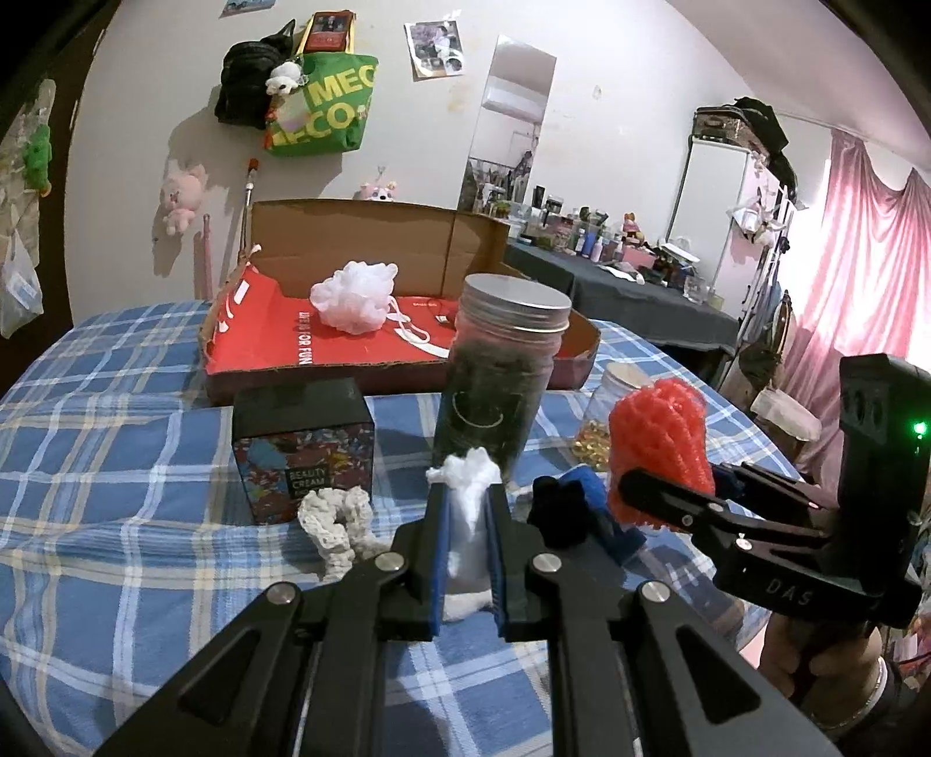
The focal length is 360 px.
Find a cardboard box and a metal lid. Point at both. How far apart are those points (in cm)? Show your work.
Cardboard box: pixel (305, 437), depth ≈ 14.7 cm
Metal lid: pixel (502, 300), depth ≈ 15.5 cm
Offset in the image plane ≈ 10.7 cm
Depth offset = 15.5 - 14.7 = 0.8 cm
Total distance = √(offset in the image plane² + depth offset²) = √(10.7² + 0.8²) = 10.7 cm
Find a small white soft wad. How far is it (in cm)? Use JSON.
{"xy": [354, 300], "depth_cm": 33.7}
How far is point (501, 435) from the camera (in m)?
0.192
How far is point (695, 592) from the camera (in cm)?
17.3
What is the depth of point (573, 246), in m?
1.398
